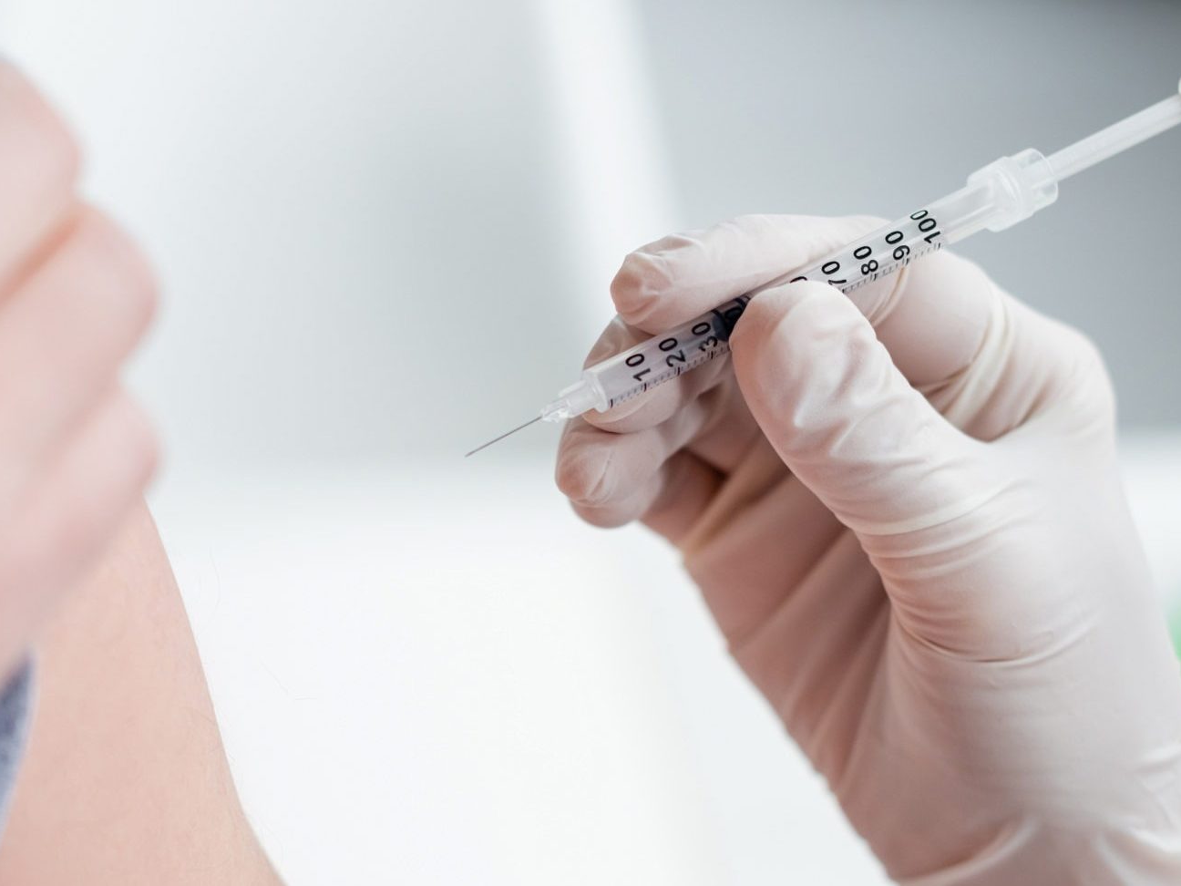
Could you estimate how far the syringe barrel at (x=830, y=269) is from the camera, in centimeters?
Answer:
30.5 cm
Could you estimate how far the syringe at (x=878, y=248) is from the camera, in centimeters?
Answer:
30.2 cm
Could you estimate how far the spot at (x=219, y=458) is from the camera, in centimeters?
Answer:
44.8 cm
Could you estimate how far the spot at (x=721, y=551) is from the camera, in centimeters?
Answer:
36.1 cm
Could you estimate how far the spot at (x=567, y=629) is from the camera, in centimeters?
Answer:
41.0 cm
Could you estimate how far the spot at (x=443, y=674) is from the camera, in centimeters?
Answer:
39.1 cm
